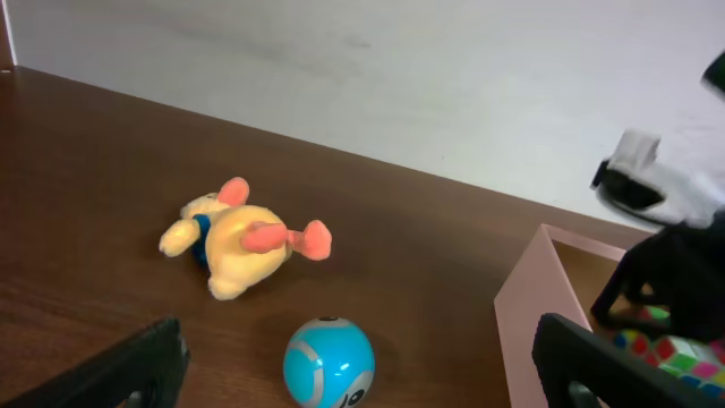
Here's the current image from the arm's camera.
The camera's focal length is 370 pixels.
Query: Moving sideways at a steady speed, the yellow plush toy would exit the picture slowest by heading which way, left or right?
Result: Right.
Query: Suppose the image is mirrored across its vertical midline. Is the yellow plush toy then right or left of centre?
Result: Right.
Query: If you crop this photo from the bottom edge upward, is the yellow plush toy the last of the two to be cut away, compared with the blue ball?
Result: Yes.
